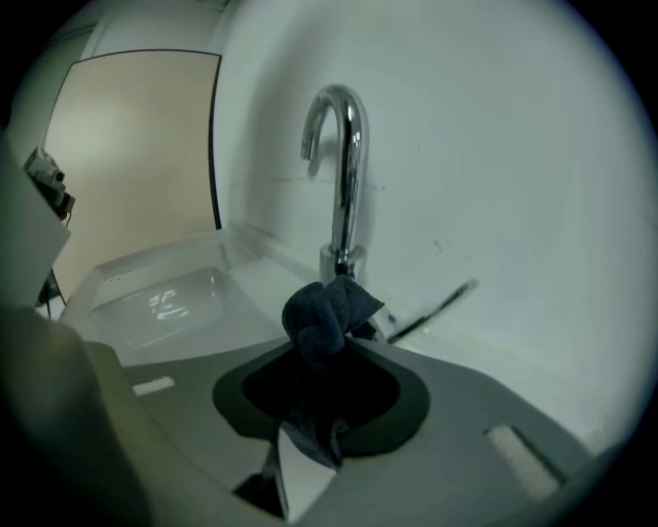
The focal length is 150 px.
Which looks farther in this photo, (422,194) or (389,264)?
(389,264)

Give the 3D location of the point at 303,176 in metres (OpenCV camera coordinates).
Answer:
(-0.041, -0.138, 0.234)

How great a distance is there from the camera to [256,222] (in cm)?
38.3

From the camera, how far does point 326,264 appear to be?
14.8 centimetres

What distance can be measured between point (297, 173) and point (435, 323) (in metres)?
0.296

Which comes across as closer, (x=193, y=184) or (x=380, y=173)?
(x=380, y=173)

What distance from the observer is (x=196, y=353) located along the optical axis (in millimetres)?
233

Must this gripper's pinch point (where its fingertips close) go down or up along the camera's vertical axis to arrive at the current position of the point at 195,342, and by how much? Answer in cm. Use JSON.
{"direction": "down", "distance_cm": 12.2}

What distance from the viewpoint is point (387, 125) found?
5.15 inches

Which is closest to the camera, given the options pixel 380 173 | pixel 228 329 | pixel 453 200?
pixel 453 200

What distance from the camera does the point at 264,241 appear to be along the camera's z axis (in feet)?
1.163

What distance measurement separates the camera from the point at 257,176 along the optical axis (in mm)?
328

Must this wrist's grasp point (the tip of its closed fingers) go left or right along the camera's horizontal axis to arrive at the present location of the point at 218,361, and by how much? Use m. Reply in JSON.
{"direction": "left", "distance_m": 0.047}

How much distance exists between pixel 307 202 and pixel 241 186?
30.5 cm

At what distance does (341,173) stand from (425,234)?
0.104 metres

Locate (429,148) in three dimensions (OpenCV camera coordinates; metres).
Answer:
(0.096, -0.108, 0.115)

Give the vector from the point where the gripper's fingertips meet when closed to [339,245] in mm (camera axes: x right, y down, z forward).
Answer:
(17, -67, 30)

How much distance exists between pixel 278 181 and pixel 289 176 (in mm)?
39

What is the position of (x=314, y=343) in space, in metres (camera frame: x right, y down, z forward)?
(-0.009, 0.050, 0.088)

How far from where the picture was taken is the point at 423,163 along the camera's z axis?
124mm

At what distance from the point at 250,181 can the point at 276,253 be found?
0.711 feet

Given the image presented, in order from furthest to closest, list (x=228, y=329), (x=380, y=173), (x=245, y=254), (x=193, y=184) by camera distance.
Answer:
(x=193, y=184)
(x=245, y=254)
(x=228, y=329)
(x=380, y=173)

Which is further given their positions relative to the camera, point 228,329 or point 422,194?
point 228,329

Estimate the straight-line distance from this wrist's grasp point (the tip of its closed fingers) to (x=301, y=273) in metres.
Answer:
0.183

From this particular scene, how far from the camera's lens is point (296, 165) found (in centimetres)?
23.7

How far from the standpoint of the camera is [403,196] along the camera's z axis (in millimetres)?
148

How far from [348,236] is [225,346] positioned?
322 millimetres
